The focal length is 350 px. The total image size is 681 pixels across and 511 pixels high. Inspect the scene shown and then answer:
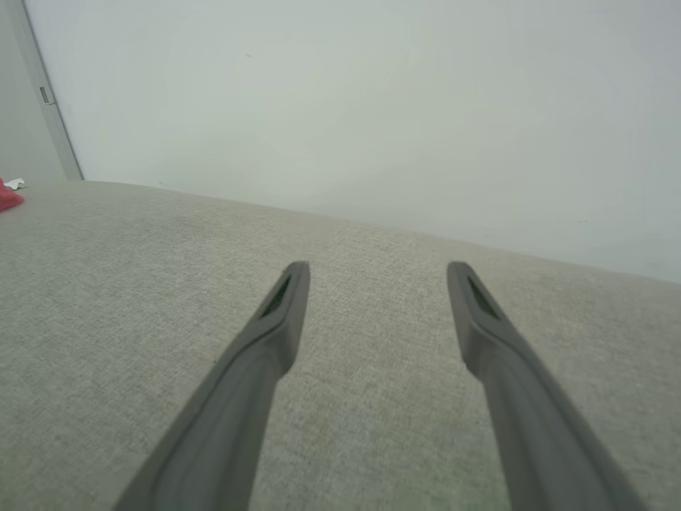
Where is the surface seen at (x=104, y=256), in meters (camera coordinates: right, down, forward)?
(-0.176, 0.001, 0.270)

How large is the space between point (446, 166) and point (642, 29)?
0.806ft

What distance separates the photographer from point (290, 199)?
60.8 cm

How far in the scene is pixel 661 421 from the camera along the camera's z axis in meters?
0.125

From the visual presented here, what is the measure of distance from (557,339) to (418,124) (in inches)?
14.08

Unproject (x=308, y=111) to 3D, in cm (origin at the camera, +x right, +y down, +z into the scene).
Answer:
(-4.8, -21.8, 52.2)

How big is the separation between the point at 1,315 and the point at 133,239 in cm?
10.6

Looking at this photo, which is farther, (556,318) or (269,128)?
(269,128)

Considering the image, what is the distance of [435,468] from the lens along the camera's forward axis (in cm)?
11.7

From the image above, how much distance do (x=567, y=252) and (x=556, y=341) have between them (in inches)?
12.62

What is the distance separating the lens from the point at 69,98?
2.563 feet

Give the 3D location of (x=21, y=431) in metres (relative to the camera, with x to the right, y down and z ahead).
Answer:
(-0.126, 0.069, 0.141)

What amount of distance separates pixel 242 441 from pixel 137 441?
96 mm

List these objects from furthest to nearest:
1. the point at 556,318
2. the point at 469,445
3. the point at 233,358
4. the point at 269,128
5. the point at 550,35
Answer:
the point at 269,128 → the point at 550,35 → the point at 556,318 → the point at 469,445 → the point at 233,358

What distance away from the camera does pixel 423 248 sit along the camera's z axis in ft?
0.923

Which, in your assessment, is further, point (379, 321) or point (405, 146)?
point (405, 146)

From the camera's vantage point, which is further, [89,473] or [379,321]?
[379,321]

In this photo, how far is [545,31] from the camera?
1.136ft

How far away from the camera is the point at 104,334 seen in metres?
0.190

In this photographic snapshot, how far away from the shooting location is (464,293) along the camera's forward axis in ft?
0.287

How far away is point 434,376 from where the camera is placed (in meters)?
0.153

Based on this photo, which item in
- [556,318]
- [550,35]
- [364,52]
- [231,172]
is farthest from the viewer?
[231,172]

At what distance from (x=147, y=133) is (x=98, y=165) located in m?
0.224
